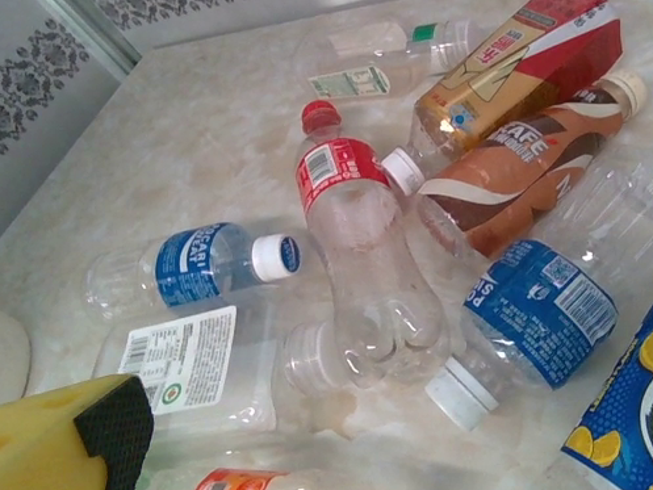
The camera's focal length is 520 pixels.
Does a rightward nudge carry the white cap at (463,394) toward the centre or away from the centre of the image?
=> away from the centre
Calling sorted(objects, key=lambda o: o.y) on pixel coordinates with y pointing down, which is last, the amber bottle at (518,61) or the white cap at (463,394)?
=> the white cap
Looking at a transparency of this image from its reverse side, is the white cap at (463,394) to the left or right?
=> left
